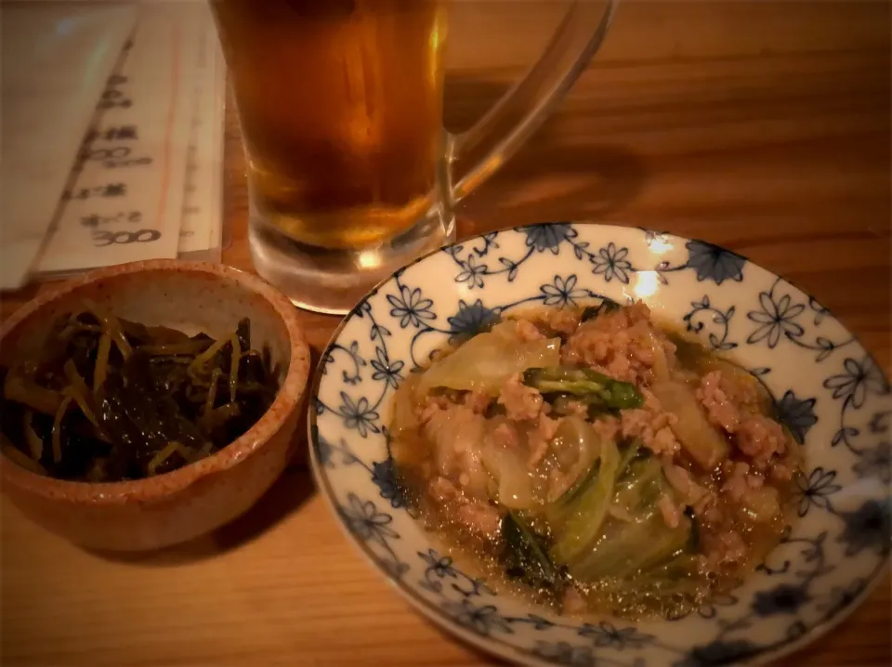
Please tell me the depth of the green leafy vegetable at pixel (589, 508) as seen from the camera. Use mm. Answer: 319 millimetres
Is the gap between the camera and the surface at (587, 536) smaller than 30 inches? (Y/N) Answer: Y
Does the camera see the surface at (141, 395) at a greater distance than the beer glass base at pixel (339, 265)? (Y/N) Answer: N
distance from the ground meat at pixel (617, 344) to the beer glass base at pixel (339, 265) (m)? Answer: 0.108 metres
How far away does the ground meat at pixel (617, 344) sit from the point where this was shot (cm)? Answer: 35.2 centimetres
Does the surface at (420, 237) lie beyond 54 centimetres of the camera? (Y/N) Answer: N
